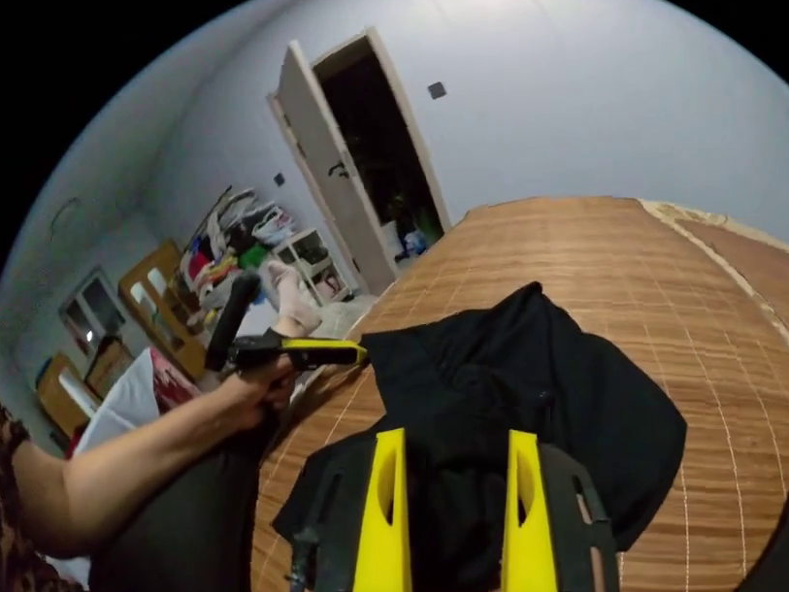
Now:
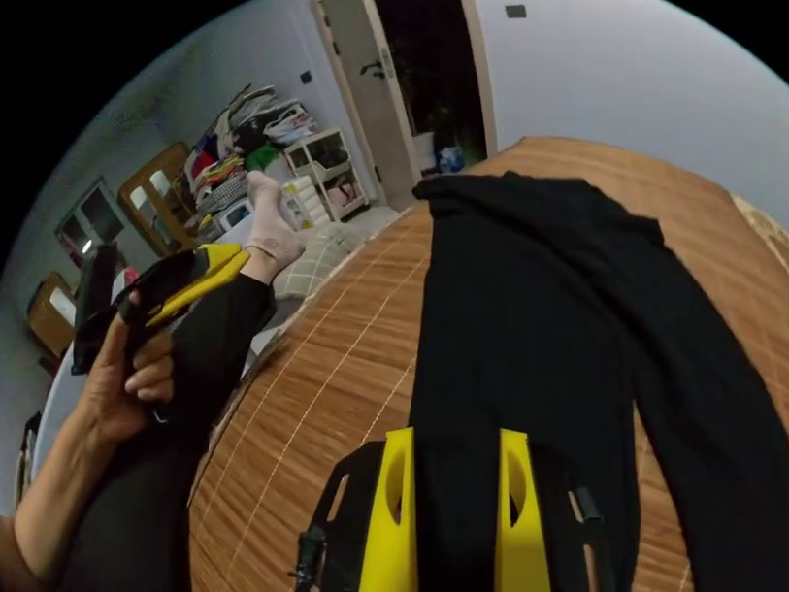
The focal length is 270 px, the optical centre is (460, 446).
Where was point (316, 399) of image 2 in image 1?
[361, 382]
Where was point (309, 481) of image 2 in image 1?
[362, 420]
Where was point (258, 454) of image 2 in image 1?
[321, 420]
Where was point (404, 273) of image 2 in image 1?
[403, 316]
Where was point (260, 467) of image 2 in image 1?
[323, 426]
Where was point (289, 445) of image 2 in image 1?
[345, 408]
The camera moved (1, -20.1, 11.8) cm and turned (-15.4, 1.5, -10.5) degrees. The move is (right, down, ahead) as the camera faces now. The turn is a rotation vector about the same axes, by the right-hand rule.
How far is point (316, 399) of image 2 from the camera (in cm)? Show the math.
In image 1: (361, 382)
Lens distortion: too large to triangulate
Estimated depth: about 27.3 cm
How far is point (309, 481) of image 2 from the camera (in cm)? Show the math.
In image 1: (362, 420)
Lens distortion: too large to triangulate
Estimated depth: about 23.9 cm
